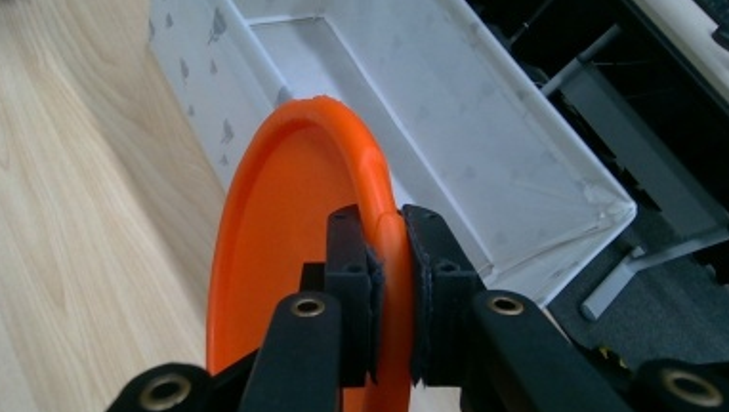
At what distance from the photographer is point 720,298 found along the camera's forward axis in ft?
5.993

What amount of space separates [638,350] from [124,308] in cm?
170.8

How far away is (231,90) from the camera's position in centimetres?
33.9

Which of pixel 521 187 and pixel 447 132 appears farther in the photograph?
pixel 447 132

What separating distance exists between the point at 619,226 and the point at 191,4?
0.427 meters

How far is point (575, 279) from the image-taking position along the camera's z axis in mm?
1529

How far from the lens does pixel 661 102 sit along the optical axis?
4.615 feet

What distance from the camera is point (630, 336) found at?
1518mm

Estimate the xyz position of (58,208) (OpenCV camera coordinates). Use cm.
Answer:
(-28.1, 0.3, 36.7)

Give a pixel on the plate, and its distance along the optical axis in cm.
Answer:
[279, 229], 20.4 cm

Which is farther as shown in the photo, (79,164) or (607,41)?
(607,41)

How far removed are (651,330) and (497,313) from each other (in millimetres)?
1889

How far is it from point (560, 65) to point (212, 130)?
184.4cm

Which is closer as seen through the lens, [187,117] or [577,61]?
[187,117]

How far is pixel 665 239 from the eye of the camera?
1818 mm

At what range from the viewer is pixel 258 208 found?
8.54 inches

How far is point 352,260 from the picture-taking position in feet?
0.270

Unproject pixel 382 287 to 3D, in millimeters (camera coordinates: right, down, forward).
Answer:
(4, 16, 84)
